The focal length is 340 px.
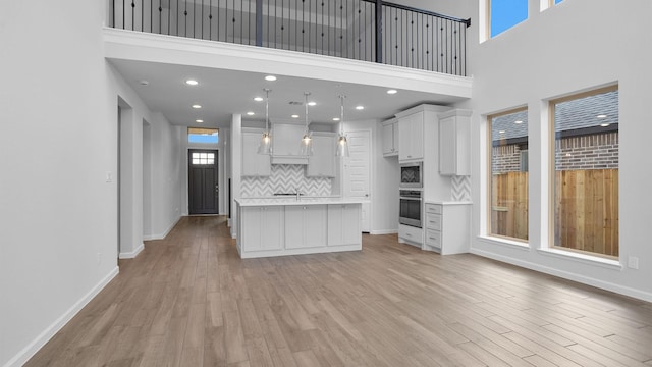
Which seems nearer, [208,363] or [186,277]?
[208,363]

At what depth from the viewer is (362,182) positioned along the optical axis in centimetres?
772

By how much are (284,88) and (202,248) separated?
122 inches

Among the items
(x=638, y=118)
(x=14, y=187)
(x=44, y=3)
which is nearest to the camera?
(x=14, y=187)

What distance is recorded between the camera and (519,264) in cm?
471

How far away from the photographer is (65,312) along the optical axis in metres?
2.79

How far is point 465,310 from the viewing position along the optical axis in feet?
10.1

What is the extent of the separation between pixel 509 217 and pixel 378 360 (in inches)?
150

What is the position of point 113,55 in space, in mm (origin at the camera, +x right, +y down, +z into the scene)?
(-2396, -1442, 3859)

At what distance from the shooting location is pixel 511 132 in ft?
16.5

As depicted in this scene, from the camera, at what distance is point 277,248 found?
5.32 meters

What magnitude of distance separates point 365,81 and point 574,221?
3224 millimetres

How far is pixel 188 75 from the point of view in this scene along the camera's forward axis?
4.49m

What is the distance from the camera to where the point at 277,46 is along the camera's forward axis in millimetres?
9812

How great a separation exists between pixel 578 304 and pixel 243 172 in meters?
6.01

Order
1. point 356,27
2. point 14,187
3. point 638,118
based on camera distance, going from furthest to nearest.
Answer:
point 356,27
point 638,118
point 14,187

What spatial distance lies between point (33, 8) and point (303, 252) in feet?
13.8

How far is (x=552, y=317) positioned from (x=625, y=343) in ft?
1.67

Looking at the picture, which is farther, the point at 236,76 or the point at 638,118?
the point at 236,76

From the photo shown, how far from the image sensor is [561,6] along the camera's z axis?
13.6 ft

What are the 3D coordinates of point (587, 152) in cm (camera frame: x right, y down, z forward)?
(307, -36, 402)

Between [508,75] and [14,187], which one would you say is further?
[508,75]

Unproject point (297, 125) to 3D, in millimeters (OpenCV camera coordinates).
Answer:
(-633, -1300, 7727)
